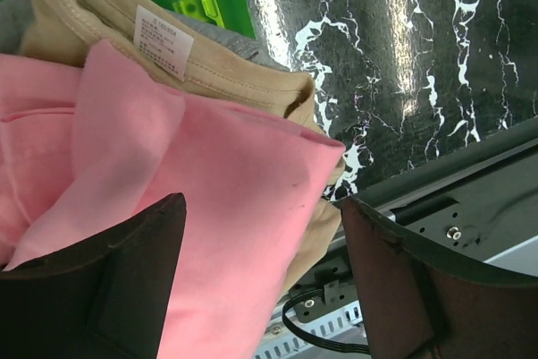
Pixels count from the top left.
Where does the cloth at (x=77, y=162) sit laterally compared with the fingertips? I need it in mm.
Roughly 91 millimeters to the left.

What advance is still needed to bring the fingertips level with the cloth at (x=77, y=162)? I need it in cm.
About 2.6 centimeters, forward only.

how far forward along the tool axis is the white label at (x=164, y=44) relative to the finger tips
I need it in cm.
7.3 centimeters forward.

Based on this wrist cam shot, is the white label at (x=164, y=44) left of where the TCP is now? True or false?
True.

